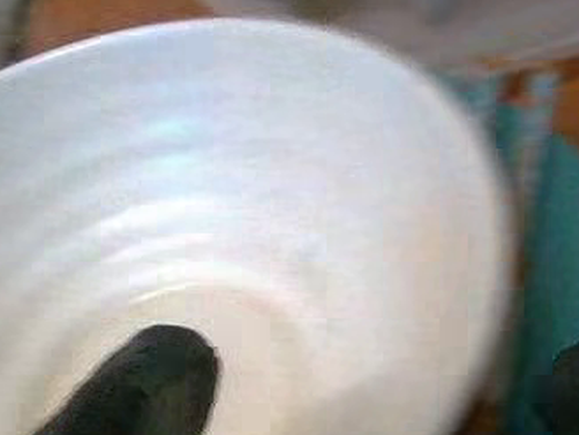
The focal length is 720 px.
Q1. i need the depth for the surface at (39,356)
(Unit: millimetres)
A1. roughly 191 millimetres

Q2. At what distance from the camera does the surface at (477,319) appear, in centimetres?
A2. roughly 11.1 centimetres

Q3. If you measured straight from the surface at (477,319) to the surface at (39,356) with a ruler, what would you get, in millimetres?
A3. roughly 128 millimetres

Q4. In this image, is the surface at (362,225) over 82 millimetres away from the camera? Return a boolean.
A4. true

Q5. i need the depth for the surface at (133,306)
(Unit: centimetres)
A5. roughly 19.8 centimetres

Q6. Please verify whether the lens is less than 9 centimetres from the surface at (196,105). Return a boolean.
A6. false

